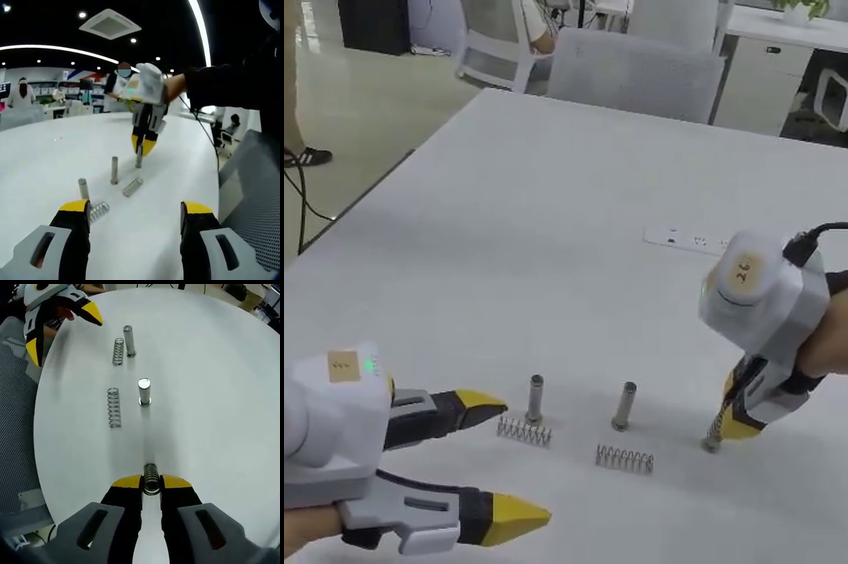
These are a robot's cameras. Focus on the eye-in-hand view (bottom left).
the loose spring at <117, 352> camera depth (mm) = 181
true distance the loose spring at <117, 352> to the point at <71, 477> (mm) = 215
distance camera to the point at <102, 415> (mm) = 168
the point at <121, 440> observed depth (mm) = 162
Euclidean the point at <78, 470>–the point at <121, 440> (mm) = 83
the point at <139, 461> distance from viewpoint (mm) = 157
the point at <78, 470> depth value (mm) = 158
